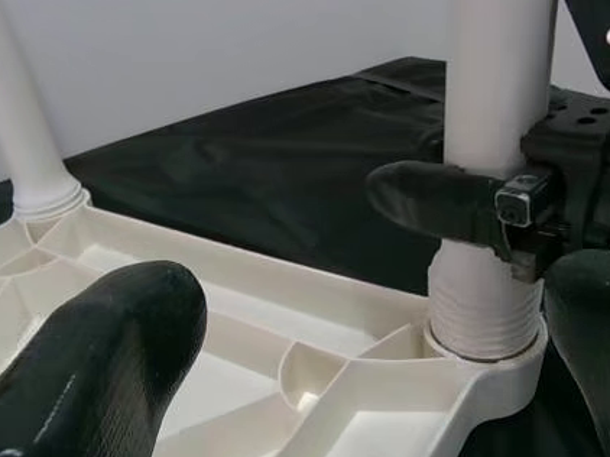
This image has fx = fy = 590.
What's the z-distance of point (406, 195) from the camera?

208 mm

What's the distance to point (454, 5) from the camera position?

188 mm

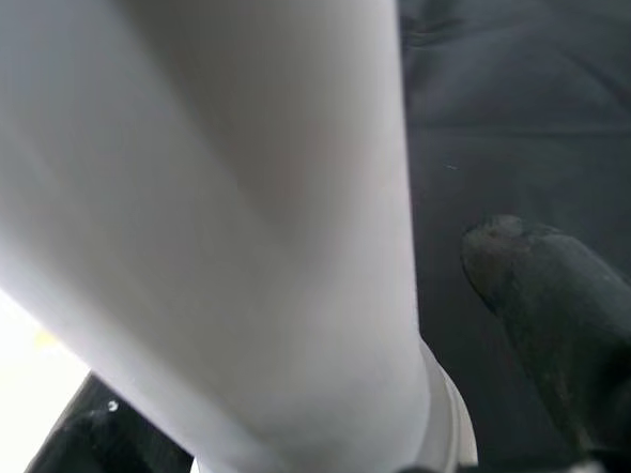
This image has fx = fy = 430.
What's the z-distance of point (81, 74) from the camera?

79 mm

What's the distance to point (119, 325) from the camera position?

104 mm

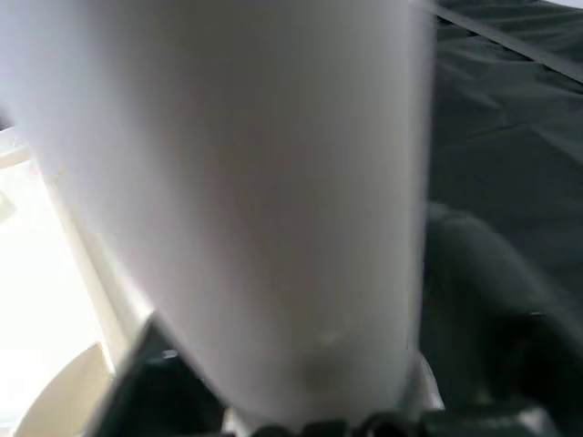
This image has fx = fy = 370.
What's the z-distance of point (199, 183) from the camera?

73 mm

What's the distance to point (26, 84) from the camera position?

72 mm

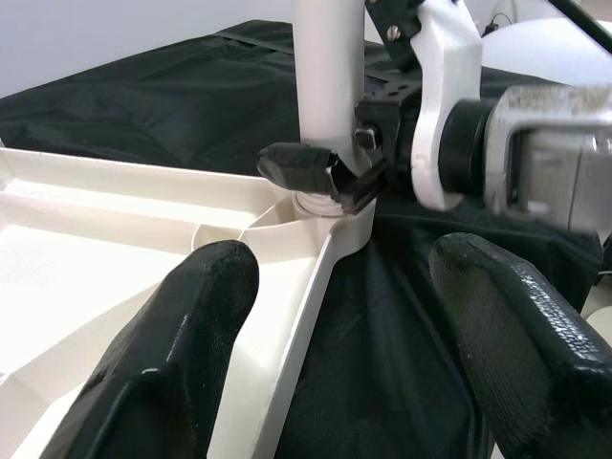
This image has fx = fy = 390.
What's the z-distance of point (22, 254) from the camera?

271 mm

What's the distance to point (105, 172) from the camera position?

277 mm

